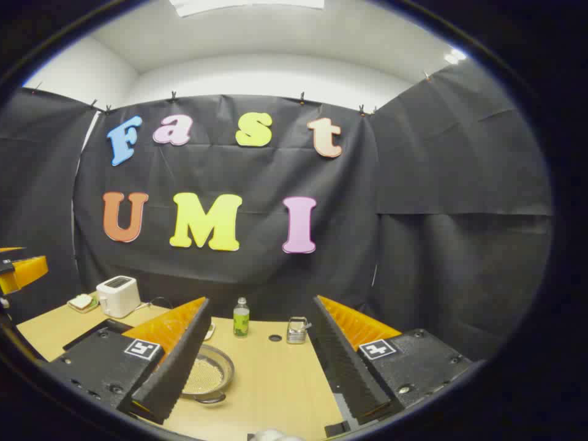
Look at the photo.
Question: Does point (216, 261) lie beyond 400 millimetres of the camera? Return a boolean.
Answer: true

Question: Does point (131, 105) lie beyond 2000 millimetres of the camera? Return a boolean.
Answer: false

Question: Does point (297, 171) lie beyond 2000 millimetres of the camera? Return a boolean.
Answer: false

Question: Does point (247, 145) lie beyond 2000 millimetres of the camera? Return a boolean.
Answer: false

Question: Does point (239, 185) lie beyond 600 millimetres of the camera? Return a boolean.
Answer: true

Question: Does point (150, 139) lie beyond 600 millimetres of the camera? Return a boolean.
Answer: true

